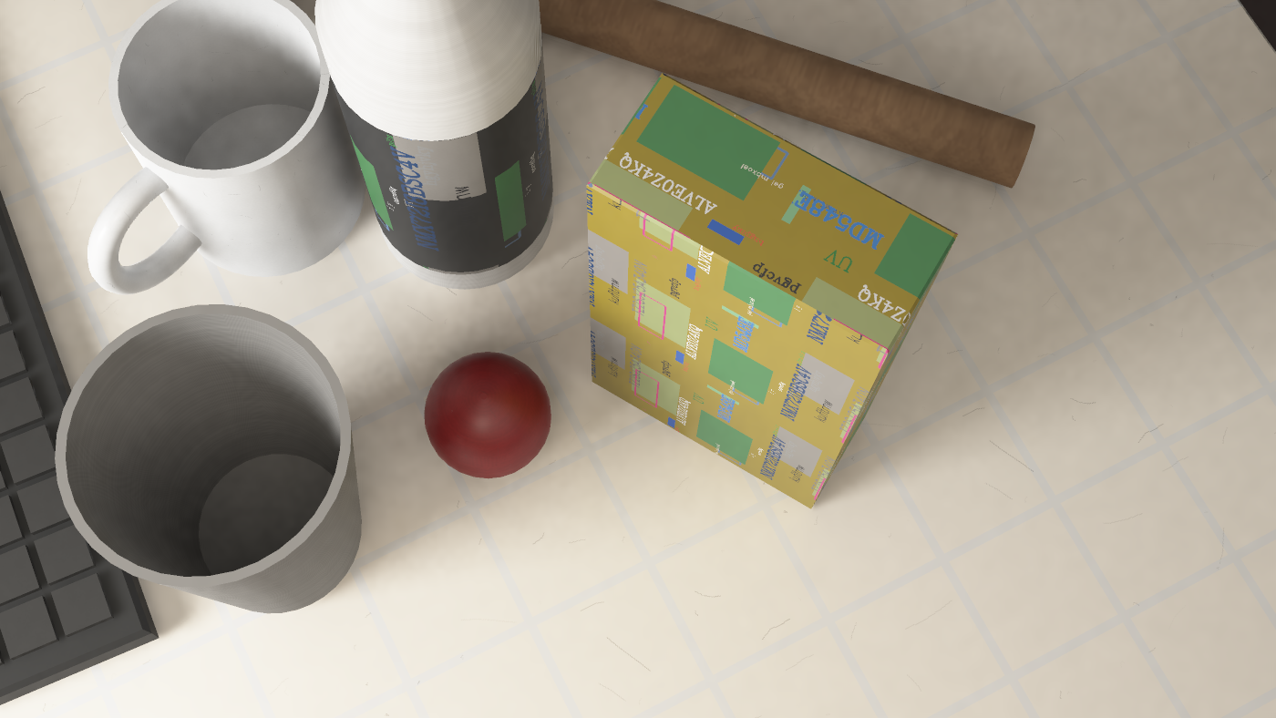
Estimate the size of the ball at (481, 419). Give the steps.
Real size ≈ 4.3 cm
Edge pixels: (442, 459), (531, 370)
Size in the image = sqrt((531 - 442)^2 + (459 - 370)^2) = 126 px
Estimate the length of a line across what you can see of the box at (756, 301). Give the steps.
Real size ≈ 9.3 cm
Edge pixels: (587, 209), (887, 373)
Size in the image = sqrt((887 - 587)^2 + (373 - 209)^2) = 342 px
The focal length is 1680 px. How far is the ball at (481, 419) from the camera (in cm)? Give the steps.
Distance = focal length * real size / size in the image = 1680 * 4.3 / 126 = 57.3 cm
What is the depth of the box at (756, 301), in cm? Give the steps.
Distance = focal length * real size / size in the image = 1680 * 9.3 / 342 = 45.7 cm
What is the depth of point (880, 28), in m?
0.656
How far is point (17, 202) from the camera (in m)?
0.626
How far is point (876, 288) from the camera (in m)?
0.437
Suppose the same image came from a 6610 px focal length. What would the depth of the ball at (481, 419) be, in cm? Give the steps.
Distance = focal length * real size / size in the image = 6610 * 4.3 / 126 = 225.6 cm
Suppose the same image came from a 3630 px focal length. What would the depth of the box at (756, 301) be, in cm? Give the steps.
Distance = focal length * real size / size in the image = 3630 * 9.3 / 342 = 98.7 cm
